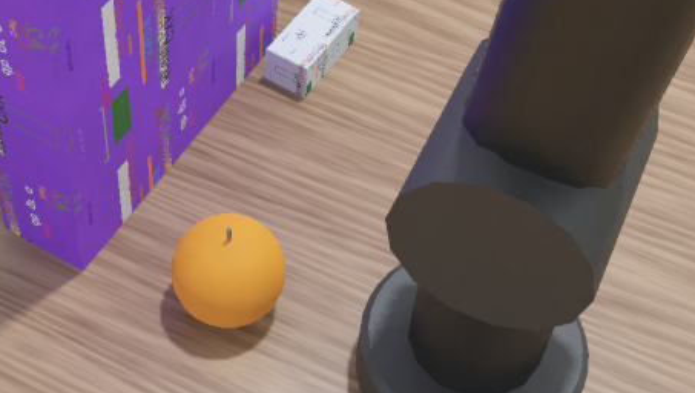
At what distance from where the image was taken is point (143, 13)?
24.80 inches

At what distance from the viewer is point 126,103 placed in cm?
65.9

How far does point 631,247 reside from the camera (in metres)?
0.746

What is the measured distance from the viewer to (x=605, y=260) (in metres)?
0.520

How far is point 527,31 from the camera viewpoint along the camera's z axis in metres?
0.452
